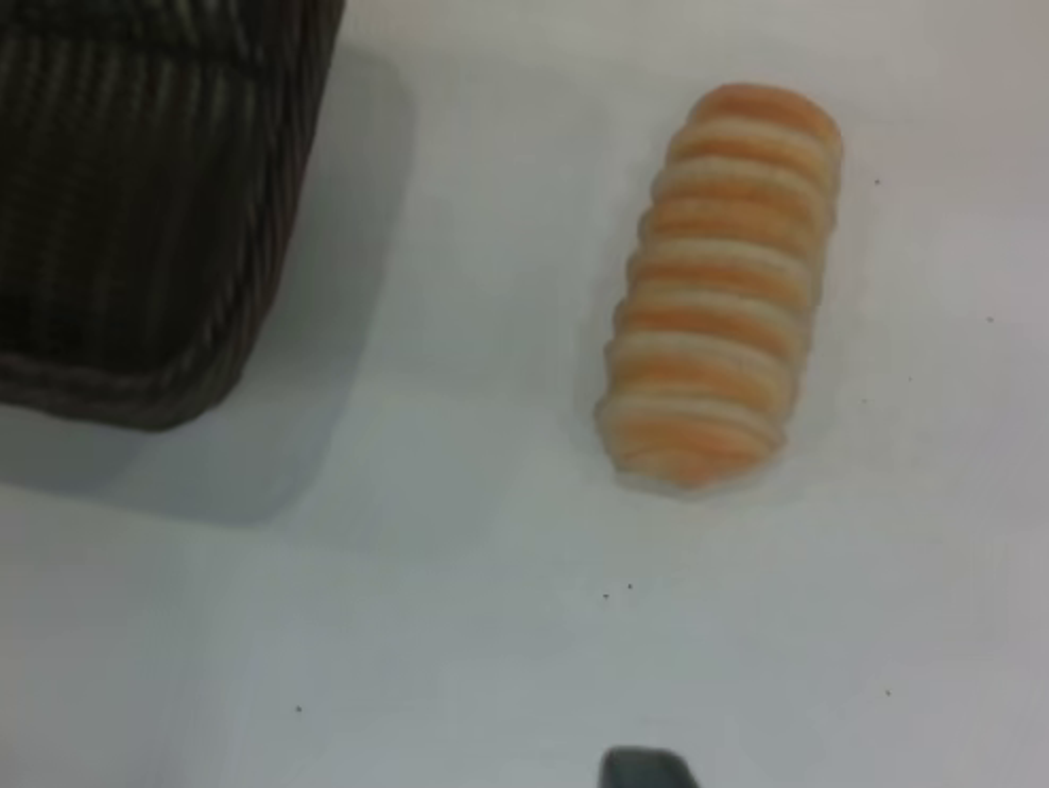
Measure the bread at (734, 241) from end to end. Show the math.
Actual span ≈ 14.3 cm
Edge pixels: (673, 488), (773, 88)
Span in pixels = √((773 − 673)² + (488 − 88)²) = 412 px
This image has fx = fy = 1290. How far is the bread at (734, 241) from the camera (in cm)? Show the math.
Distance = focal length × actual span ÷ span in pixels = 1290 × 14.3 ÷ 412 = 44.8 cm
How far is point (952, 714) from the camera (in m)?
0.415
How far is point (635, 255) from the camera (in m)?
0.450
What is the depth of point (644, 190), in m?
0.489
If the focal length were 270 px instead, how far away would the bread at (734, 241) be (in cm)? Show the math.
Distance = focal length × actual span ÷ span in pixels = 270 × 14.3 ÷ 412 = 9.4 cm
